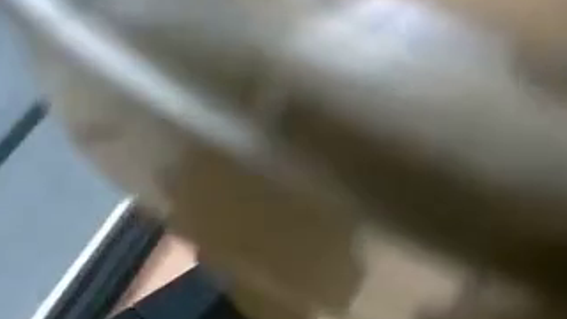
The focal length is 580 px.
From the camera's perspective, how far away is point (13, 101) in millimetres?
1949

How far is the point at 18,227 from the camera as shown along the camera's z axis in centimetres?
163.4

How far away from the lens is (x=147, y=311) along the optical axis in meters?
0.075

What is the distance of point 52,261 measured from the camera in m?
1.525

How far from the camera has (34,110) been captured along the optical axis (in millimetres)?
1880

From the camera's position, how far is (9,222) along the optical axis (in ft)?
5.443

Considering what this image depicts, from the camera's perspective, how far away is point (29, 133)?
1842 millimetres
